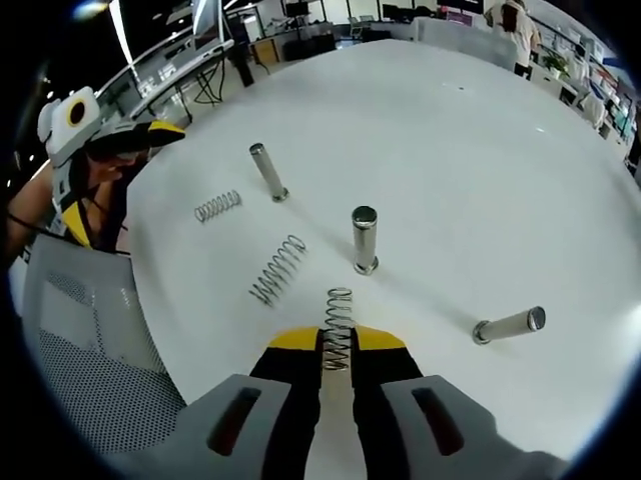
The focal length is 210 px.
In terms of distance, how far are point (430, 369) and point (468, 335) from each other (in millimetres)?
33

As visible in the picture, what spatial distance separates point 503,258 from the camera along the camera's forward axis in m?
0.122

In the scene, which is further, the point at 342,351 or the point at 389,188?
the point at 389,188

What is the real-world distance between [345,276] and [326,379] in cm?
7.0

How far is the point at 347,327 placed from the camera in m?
0.119

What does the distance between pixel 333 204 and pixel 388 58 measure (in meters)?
0.540

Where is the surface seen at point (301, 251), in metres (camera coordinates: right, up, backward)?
(-0.020, -0.011, -0.156)

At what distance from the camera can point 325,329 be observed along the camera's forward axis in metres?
0.123

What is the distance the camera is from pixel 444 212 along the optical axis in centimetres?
15.2

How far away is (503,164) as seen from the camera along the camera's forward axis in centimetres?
16.7

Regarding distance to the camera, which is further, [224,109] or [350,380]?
[224,109]

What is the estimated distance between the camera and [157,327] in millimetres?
139

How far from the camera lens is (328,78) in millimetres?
350

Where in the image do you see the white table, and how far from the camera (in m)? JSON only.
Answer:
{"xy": [481, 150], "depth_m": 0.182}

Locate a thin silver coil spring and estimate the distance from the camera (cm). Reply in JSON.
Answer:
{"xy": [340, 305], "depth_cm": 13.1}

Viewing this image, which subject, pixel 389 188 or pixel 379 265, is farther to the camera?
pixel 389 188

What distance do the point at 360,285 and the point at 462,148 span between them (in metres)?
0.188

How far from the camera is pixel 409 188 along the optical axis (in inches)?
6.65

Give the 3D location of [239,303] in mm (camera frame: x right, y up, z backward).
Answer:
(-66, -49, -142)
